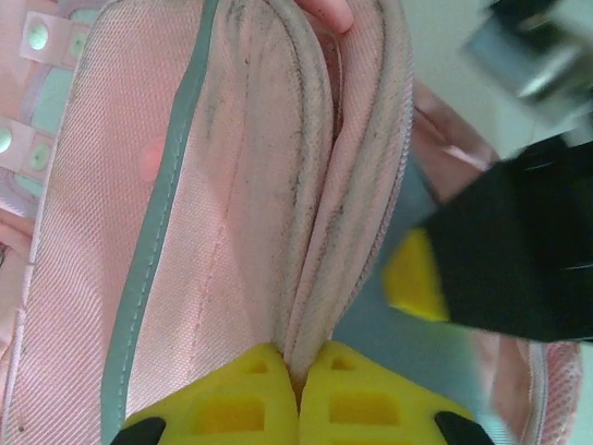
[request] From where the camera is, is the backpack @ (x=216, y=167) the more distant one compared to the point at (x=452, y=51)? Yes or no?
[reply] no
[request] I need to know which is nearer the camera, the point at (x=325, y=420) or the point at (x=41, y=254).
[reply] the point at (x=325, y=420)
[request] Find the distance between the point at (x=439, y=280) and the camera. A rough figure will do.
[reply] 6 in
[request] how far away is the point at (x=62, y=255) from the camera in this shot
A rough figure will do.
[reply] 6 in
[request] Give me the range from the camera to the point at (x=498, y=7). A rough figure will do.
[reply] 6 in
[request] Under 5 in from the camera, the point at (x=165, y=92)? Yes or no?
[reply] no
